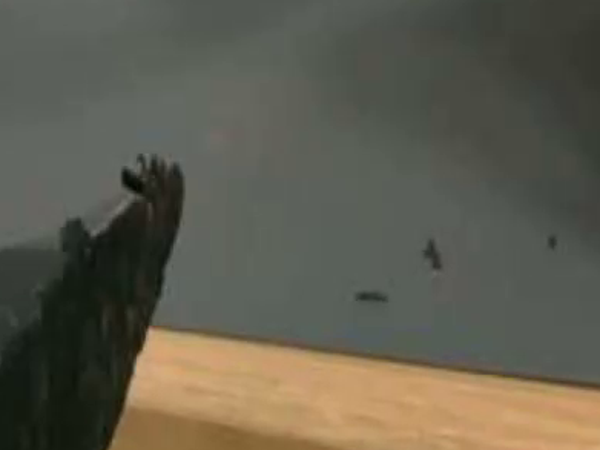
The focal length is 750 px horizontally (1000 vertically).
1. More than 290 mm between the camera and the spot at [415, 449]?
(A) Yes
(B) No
B
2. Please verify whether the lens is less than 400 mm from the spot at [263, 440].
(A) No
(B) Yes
B
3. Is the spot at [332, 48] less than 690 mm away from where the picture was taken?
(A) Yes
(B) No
A
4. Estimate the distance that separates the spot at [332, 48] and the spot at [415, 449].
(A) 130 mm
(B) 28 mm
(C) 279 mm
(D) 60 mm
C
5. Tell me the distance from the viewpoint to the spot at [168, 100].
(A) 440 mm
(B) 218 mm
A
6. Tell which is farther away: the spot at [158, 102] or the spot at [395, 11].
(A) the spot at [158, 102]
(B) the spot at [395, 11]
B
